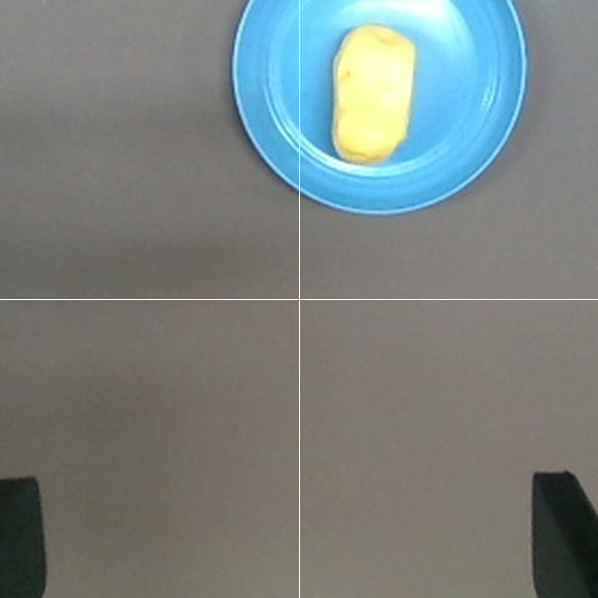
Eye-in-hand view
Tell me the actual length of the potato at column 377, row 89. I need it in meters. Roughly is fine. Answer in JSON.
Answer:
{"result_m": 0.09}
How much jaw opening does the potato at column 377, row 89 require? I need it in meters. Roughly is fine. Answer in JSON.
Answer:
{"result_m": 0.05}
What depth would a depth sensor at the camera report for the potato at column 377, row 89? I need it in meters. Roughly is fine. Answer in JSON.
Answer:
{"result_m": 0.54}
